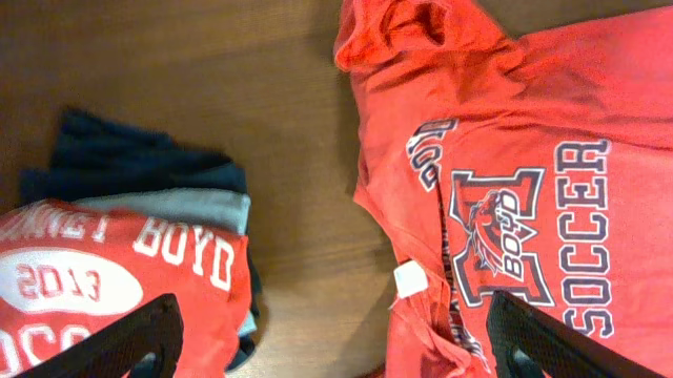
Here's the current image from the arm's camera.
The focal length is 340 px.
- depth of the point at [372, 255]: 0.387 m.
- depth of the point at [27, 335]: 0.300 m.
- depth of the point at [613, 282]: 0.361 m.
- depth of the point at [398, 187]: 0.359 m.
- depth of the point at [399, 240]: 0.374 m.
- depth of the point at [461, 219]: 0.372 m.
